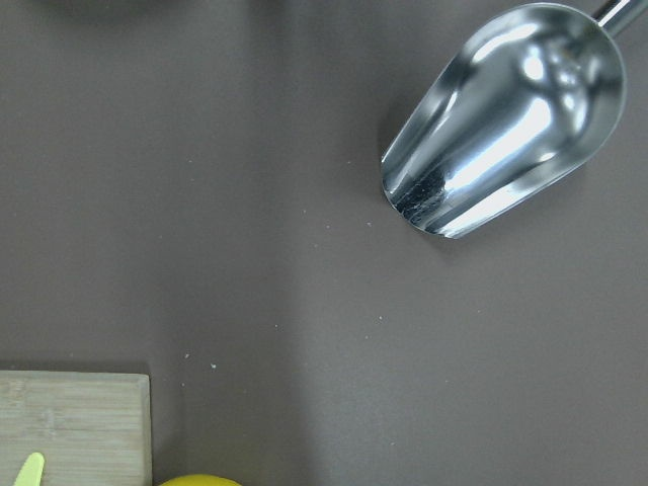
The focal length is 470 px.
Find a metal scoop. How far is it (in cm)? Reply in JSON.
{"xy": [528, 100], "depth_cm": 27.5}
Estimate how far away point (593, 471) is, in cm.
30.8
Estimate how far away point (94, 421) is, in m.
0.307
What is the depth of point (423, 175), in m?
0.288
